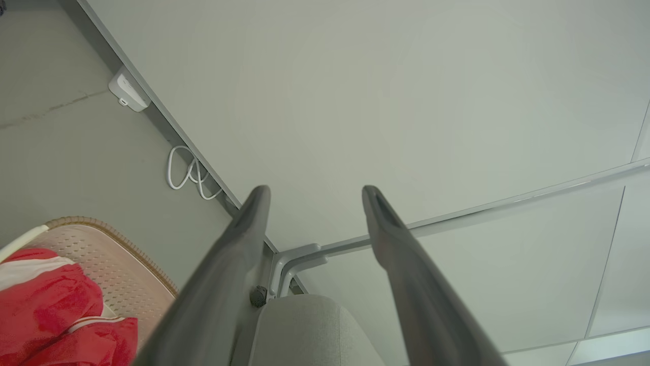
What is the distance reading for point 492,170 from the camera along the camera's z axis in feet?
2.386

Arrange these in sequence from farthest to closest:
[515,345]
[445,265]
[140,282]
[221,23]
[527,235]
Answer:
[515,345] → [445,265] → [527,235] → [221,23] → [140,282]

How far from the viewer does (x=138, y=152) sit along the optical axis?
2.022ft

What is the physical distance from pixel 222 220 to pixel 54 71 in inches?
21.81

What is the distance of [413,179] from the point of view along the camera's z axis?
0.752 meters

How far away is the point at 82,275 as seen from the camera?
37.3 centimetres

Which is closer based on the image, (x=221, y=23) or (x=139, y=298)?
(x=139, y=298)

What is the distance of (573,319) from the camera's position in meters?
1.189

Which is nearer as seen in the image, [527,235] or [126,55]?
[126,55]

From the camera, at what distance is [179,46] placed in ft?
1.834

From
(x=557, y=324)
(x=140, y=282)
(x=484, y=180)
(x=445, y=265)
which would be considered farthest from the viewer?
(x=557, y=324)

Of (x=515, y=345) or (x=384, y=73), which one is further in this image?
(x=515, y=345)

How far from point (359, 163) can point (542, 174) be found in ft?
1.809

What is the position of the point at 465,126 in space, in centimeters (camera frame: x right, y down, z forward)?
(37.4, -12.6, 65.5)

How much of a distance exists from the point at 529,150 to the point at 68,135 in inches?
43.82

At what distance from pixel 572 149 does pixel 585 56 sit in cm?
26.3

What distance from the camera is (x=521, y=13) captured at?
1.666 feet

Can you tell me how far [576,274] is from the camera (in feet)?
3.225

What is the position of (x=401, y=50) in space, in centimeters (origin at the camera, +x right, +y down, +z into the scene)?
(17.4, -28.0, 55.8)

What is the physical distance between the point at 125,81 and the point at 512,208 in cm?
116.9

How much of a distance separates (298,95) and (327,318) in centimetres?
56.6

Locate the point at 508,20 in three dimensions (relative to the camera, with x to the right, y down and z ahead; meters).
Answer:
(0.396, -0.332, 0.517)

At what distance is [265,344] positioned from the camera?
596 mm
